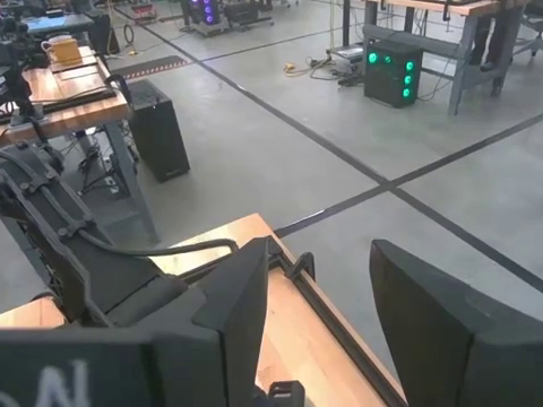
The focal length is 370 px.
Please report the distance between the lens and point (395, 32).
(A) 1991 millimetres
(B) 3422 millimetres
(B) 3422 millimetres
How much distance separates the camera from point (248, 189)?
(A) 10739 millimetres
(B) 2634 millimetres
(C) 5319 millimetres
(B) 2634 millimetres
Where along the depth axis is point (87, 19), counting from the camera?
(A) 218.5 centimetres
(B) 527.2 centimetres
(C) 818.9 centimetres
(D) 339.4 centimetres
(D) 339.4 centimetres
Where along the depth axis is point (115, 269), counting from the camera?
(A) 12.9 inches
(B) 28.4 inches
(A) 12.9 inches
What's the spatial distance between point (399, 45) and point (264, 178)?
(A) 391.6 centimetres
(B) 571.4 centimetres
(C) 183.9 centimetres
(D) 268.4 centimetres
(C) 183.9 centimetres
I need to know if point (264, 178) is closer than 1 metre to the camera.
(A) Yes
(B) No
(B) No
